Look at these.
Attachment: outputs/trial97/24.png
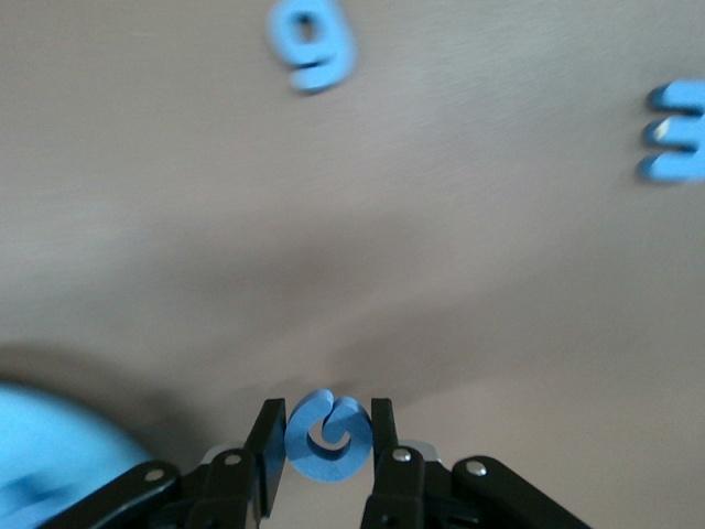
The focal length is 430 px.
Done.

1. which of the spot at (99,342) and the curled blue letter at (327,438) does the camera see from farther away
Probably the spot at (99,342).
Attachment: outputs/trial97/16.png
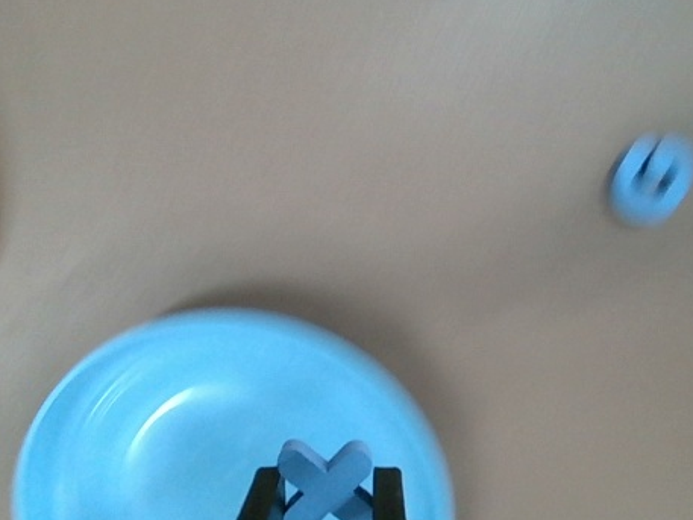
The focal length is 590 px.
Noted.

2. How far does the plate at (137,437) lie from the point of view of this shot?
Looks like 27.9 centimetres.
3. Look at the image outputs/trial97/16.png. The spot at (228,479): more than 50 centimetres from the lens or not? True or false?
false
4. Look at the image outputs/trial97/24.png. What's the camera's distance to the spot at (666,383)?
19.6 centimetres or so.
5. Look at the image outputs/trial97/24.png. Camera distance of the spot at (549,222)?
18.0 centimetres or so.
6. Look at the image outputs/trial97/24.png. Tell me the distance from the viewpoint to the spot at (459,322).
About 18.8 centimetres.
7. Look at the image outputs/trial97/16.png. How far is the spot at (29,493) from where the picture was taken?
The camera is 26.9 centimetres from the spot at (29,493).
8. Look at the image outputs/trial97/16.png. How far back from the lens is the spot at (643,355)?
Its depth is about 26.7 centimetres.
